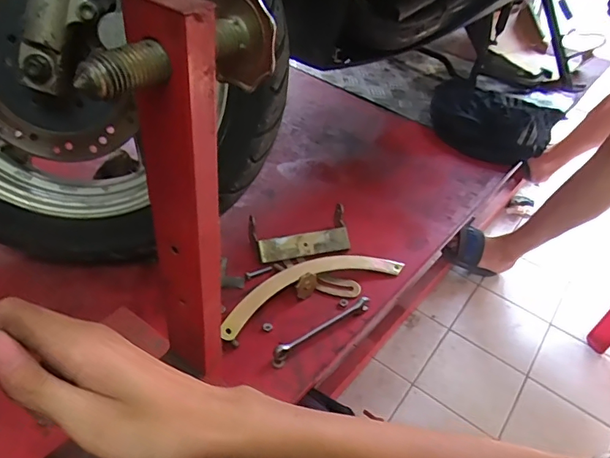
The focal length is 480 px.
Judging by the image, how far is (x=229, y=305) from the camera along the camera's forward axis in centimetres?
57.0

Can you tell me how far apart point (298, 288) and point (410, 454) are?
11.76 inches

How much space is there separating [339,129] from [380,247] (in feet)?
1.136

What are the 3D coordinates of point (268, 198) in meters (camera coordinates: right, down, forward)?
(-0.057, -0.047, 0.743)

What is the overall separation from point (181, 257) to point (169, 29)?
14.2cm

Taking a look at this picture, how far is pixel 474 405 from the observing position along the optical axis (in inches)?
42.10

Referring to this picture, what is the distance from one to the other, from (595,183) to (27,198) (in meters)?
1.107

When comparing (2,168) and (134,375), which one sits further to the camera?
(2,168)

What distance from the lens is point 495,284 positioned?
54.22 inches

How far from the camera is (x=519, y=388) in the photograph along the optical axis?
1.115m

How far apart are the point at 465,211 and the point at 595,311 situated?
4.195 ft

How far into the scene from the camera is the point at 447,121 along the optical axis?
0.954 m

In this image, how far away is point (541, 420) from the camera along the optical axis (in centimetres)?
105.4

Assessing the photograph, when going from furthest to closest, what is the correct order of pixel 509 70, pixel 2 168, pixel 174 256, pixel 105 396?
1. pixel 509 70
2. pixel 2 168
3. pixel 174 256
4. pixel 105 396

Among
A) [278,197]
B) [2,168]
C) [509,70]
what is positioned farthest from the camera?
[509,70]

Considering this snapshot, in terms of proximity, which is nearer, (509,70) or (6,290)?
(6,290)

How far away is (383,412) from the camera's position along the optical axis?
1.011 metres

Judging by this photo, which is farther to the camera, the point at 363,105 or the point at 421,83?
the point at 421,83

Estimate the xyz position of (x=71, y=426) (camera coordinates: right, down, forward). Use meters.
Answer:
(-0.109, 0.092, 0.221)

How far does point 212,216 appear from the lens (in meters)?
0.276

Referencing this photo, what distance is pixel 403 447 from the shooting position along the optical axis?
301mm

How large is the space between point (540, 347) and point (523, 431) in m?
0.253

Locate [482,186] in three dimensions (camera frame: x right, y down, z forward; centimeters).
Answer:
(30.6, -7.4, 82.5)
